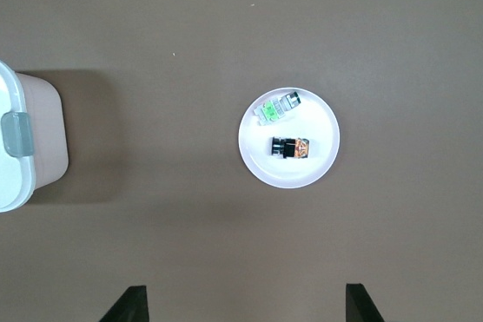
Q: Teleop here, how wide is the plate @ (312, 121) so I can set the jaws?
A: 184 mm
